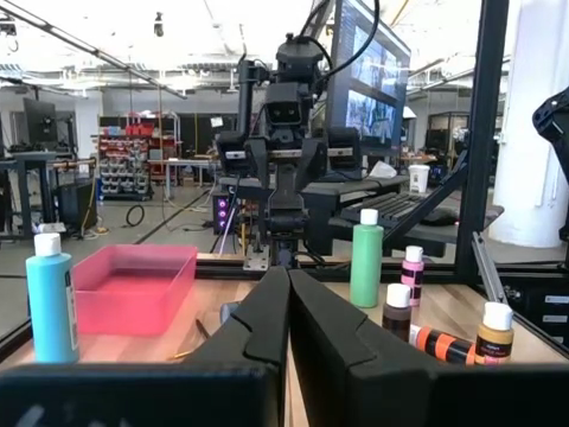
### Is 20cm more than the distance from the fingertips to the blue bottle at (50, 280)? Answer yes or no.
No.

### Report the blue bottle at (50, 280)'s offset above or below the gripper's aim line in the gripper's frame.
16.4cm down.

